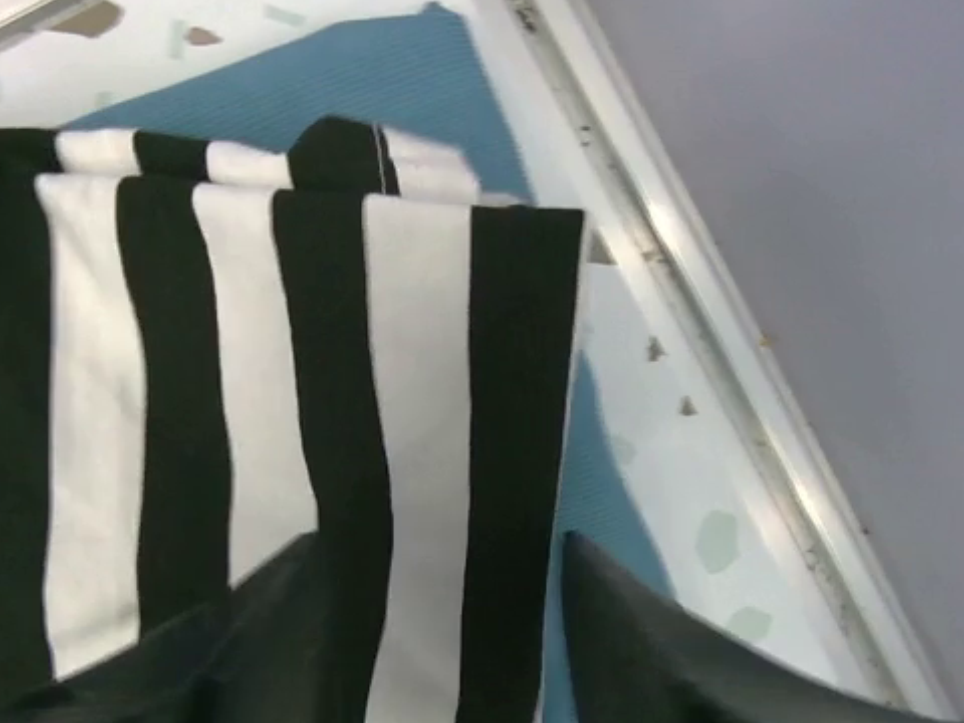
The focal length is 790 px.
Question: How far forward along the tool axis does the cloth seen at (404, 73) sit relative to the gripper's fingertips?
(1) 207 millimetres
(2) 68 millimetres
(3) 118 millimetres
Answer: 3

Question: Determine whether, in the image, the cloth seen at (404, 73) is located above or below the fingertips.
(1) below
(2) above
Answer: 2

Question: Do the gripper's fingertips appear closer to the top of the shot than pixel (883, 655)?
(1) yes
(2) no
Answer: 1

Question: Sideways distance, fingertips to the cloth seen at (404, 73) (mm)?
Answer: 10 millimetres left.

